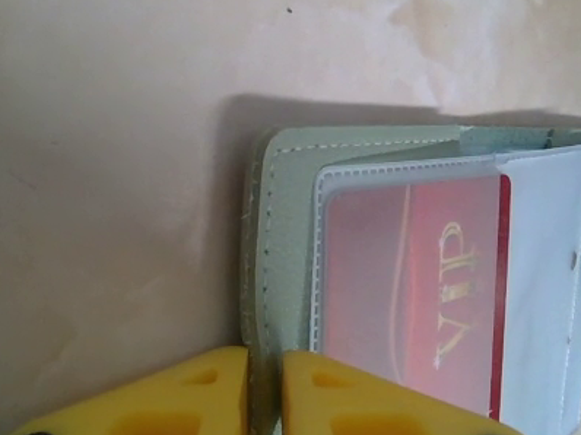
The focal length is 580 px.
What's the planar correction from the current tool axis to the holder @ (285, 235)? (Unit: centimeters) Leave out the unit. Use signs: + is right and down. 0.3, -2.2
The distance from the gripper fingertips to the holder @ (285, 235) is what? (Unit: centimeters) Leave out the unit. 2.4
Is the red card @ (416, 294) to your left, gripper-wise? nope
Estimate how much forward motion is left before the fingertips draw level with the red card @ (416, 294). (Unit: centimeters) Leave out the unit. 2.3
